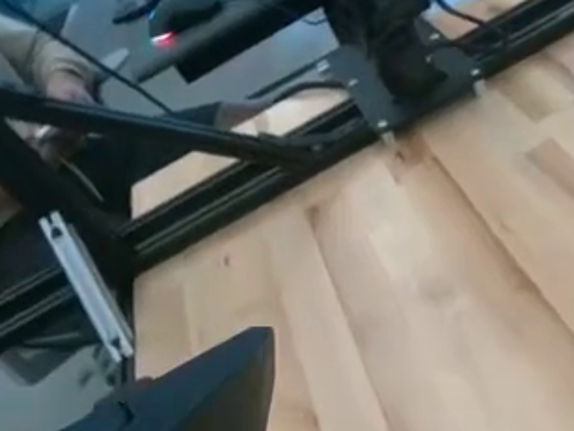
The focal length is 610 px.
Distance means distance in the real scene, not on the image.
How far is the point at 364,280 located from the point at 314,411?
119 mm

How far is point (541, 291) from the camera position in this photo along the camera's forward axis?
1.335ft

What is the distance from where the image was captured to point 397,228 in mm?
529

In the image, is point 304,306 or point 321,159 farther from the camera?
point 321,159

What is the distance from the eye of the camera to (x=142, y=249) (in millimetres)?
675

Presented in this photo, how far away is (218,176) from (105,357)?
0.221 meters

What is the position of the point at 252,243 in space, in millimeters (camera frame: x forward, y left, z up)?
(617, 31, -28)

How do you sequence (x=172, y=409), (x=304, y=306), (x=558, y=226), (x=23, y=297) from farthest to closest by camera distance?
1. (x=23, y=297)
2. (x=304, y=306)
3. (x=558, y=226)
4. (x=172, y=409)

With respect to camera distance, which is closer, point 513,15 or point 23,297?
point 513,15

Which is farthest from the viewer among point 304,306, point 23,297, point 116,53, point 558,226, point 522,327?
point 116,53

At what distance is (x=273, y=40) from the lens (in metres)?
0.950

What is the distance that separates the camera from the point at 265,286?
22.11 inches

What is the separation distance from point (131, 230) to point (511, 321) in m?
0.438

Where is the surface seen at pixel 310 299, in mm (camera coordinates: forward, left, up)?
(520, -22, -72)

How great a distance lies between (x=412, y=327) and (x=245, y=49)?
60.2 centimetres

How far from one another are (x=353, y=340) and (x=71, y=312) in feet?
1.143

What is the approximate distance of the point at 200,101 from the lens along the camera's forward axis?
3.173 ft

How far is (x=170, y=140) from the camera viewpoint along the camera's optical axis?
0.595 m

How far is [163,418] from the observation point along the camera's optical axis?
7.2 cm

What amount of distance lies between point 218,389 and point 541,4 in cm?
67.0

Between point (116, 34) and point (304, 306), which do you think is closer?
point (304, 306)

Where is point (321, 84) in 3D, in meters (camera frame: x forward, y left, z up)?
(0.756, -0.045, 0.159)

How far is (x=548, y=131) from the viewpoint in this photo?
51.9 cm
